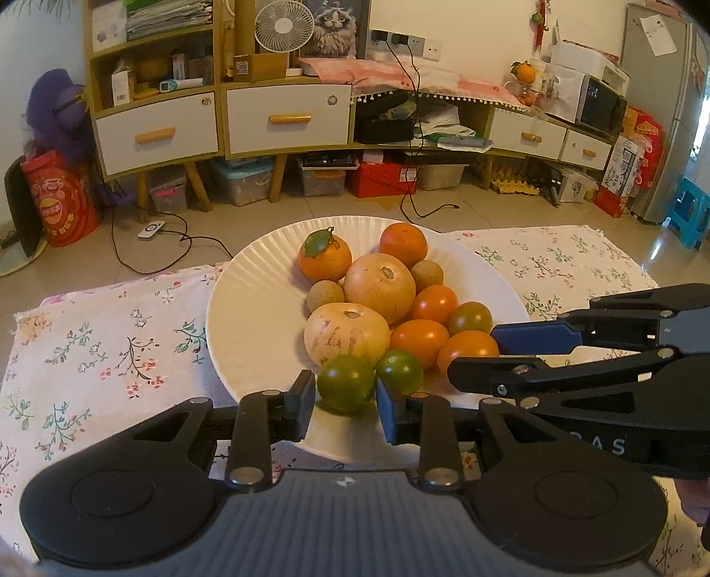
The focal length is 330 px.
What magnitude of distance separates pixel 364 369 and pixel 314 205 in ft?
3.107

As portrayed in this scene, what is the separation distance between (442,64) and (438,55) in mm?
43

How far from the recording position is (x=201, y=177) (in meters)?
0.924

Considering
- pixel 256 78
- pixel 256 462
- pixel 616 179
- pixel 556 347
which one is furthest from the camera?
pixel 616 179

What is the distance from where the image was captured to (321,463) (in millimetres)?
165

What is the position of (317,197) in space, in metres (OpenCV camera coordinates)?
(-0.092, -0.357, 1.072)

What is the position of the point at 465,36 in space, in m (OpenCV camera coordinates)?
(0.500, -1.106, 0.961)

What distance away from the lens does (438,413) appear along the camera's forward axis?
3.53 inches

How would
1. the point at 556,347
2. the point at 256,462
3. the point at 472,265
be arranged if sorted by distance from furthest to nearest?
the point at 472,265 > the point at 556,347 > the point at 256,462

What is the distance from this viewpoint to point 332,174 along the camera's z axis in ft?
3.382

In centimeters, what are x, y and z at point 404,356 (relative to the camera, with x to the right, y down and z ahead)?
(3.2, 2.8, 17.2)

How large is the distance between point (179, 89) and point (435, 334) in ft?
3.070

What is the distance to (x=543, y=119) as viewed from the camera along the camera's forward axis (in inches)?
40.16

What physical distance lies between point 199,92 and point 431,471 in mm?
961

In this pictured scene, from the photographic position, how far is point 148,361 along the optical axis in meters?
0.197

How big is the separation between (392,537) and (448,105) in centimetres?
126.0

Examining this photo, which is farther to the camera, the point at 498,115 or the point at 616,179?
the point at 616,179

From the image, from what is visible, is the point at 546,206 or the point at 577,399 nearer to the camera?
the point at 577,399

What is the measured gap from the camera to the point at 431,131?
38.51 inches

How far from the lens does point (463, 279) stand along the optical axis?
0.804 feet

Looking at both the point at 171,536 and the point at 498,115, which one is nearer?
the point at 171,536

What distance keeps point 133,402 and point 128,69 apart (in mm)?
944

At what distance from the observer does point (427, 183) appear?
114.8cm
